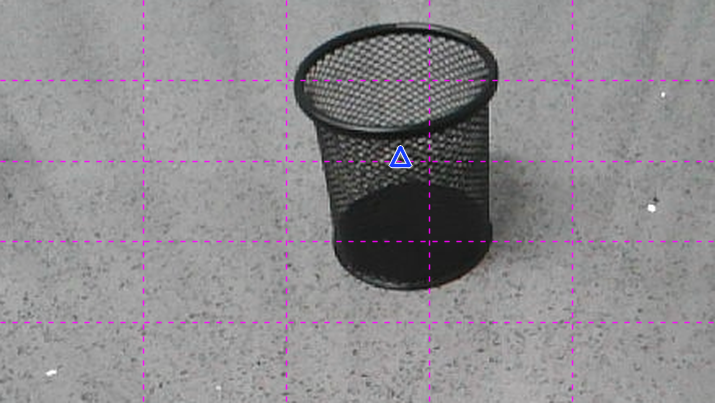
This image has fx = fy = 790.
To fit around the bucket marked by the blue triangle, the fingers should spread 3.0 in.
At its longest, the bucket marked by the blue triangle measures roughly 4.9 in.
